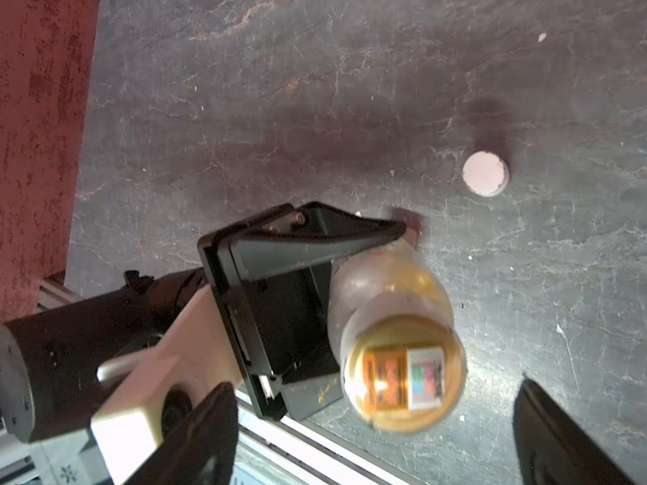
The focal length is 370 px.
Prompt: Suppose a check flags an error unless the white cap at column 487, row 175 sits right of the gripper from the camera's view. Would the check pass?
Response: Yes

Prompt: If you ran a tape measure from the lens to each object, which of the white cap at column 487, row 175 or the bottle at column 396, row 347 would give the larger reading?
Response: The white cap

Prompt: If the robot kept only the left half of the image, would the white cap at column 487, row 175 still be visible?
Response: No

